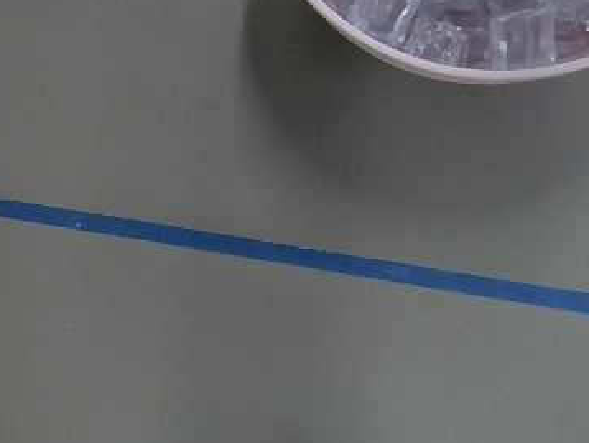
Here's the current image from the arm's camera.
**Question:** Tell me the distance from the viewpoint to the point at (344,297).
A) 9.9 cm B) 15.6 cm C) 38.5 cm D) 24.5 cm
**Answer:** C)

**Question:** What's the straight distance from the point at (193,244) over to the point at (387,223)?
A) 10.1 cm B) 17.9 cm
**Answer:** A)

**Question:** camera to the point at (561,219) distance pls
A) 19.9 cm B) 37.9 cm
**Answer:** B)

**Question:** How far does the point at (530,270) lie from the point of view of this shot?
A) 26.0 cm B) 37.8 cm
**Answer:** B)

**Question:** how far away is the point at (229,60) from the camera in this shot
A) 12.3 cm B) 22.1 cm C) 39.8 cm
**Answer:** C)

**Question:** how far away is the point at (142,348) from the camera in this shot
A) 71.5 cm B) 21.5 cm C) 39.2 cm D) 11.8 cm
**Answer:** C)

